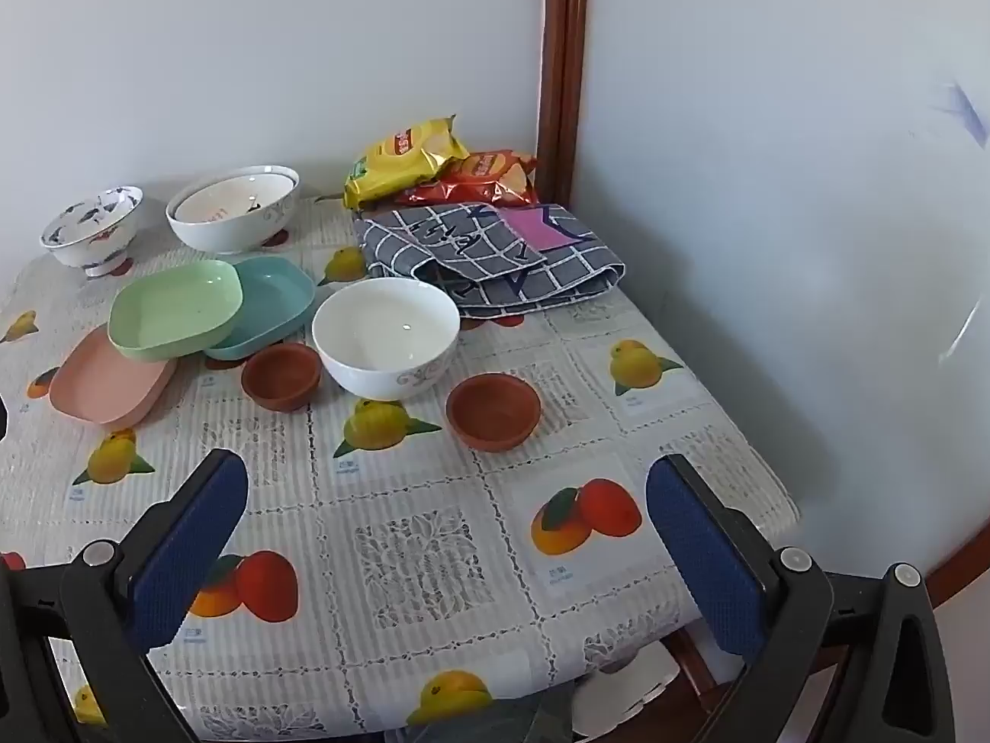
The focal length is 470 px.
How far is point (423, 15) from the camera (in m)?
0.62
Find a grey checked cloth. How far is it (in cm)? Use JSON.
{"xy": [499, 260], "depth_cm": 51.1}
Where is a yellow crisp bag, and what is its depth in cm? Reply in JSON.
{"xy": [410, 157], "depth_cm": 60.8}
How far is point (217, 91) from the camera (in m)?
0.59
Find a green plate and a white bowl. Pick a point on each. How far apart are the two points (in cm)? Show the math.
Green plate: at (173, 312), depth: about 43.2 cm
White bowl: at (385, 336), depth: about 42.0 cm
Gap across the image: about 23.2 cm
Depth gap = 43.2 - 42.0 = 1.2 cm
Distance = sqrt(gap across the image^2 + depth gap^2) = sqrt(23.2^2 + 1.2^2) = 23.2 cm
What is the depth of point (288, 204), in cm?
57.2
